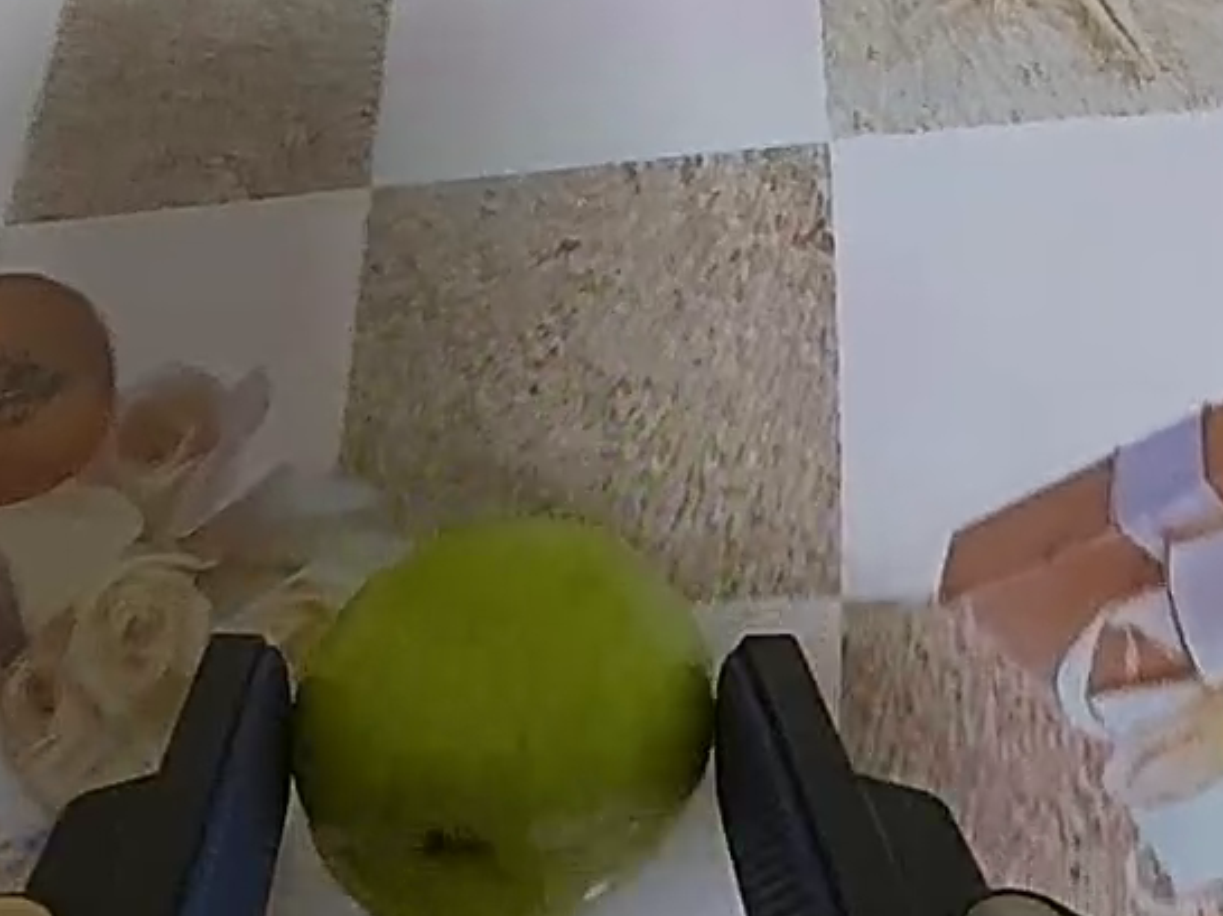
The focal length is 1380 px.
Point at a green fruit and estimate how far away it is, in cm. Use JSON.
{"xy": [509, 733], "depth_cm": 10.8}
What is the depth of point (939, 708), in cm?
14.5
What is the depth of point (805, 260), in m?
0.173
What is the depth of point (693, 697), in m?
0.115
